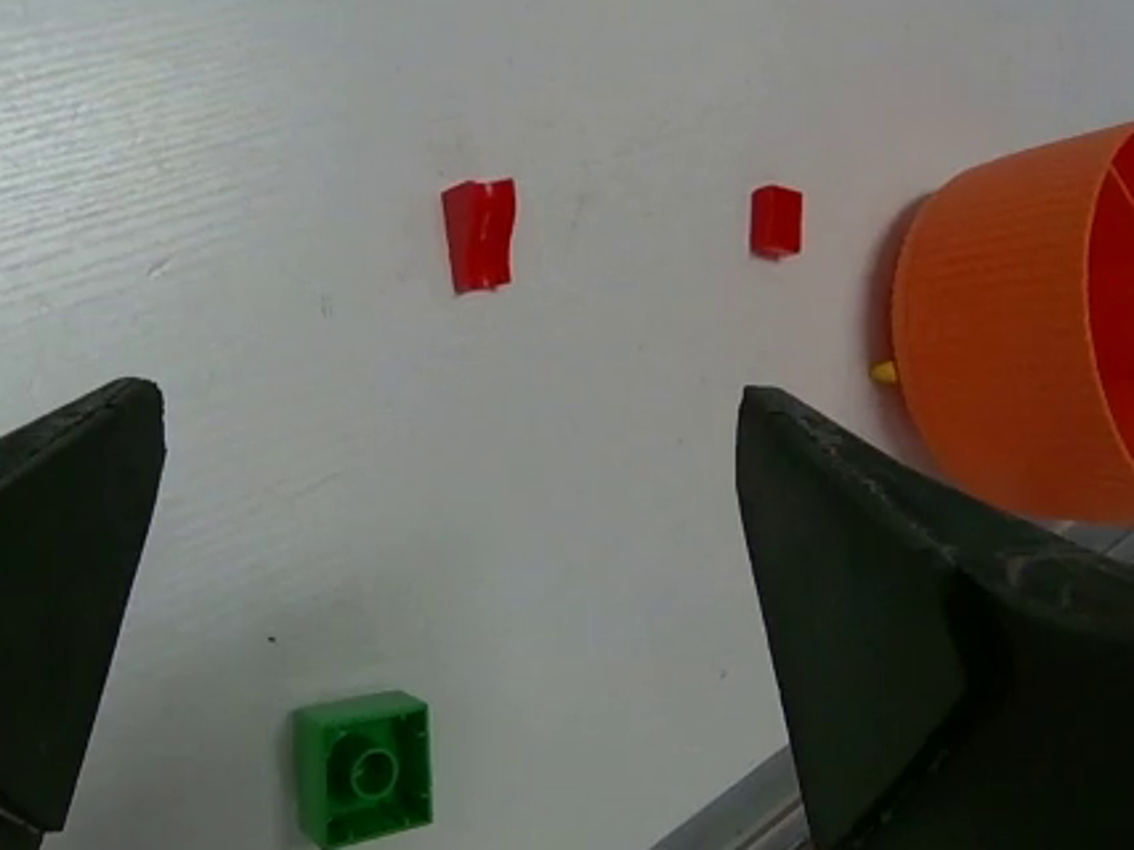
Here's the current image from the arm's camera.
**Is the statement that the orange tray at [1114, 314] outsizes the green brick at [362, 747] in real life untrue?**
no

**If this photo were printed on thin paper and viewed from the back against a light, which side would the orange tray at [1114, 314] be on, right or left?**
left

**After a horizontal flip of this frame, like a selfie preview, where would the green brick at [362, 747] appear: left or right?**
right

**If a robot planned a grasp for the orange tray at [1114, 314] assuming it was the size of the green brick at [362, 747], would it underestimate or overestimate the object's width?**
underestimate

